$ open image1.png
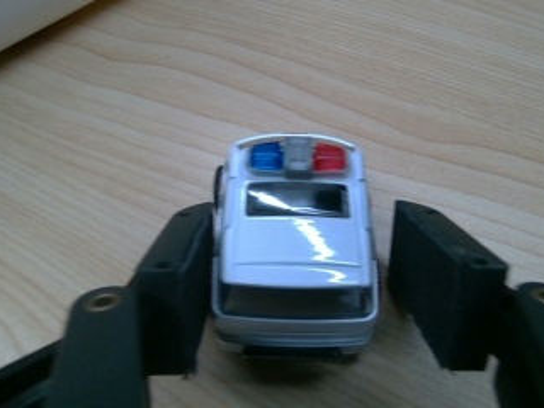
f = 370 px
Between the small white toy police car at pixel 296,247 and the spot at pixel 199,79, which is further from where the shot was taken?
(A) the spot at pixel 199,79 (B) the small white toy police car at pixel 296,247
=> (A) the spot at pixel 199,79
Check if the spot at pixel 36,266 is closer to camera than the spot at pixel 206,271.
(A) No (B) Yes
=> (A) No
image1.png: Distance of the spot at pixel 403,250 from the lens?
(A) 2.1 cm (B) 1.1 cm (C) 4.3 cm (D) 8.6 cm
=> (D) 8.6 cm
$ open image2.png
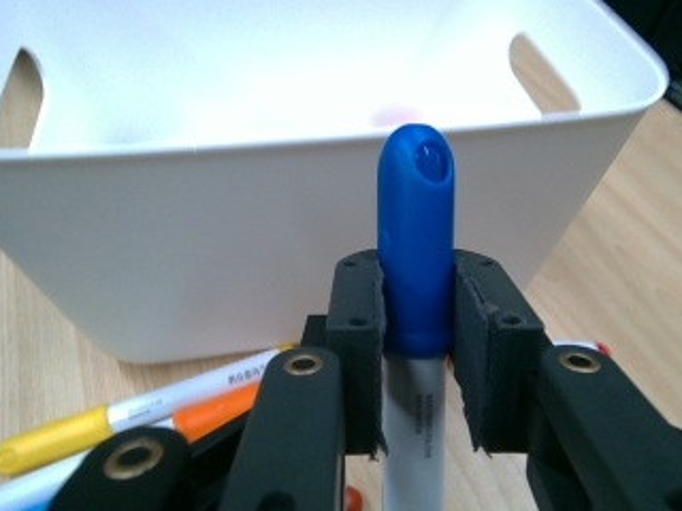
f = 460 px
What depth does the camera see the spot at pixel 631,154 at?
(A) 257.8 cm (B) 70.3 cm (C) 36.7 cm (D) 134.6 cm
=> (C) 36.7 cm
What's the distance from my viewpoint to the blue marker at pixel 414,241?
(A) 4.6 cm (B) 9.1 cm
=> (B) 9.1 cm
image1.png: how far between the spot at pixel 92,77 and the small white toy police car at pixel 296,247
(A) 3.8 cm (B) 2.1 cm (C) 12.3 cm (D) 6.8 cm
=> (C) 12.3 cm
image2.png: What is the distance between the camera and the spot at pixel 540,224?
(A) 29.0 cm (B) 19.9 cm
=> (B) 19.9 cm
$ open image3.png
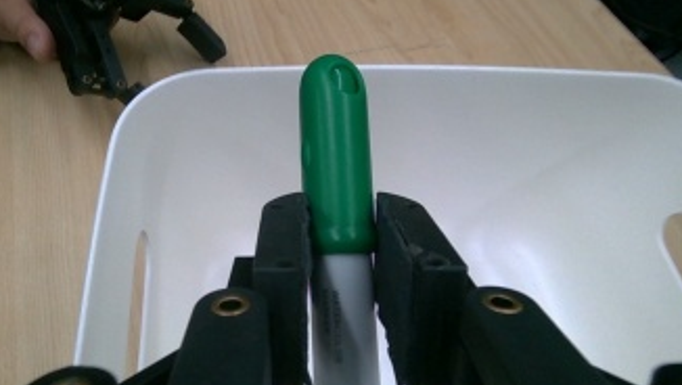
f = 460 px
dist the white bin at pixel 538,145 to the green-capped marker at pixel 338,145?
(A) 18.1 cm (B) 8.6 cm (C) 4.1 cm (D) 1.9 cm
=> (A) 18.1 cm
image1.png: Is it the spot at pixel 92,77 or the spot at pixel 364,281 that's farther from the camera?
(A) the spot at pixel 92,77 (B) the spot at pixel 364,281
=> (A) the spot at pixel 92,77
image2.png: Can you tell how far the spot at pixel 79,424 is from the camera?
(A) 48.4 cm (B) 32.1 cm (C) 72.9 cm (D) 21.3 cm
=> (D) 21.3 cm
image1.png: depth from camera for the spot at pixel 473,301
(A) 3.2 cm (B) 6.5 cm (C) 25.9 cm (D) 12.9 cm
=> (B) 6.5 cm
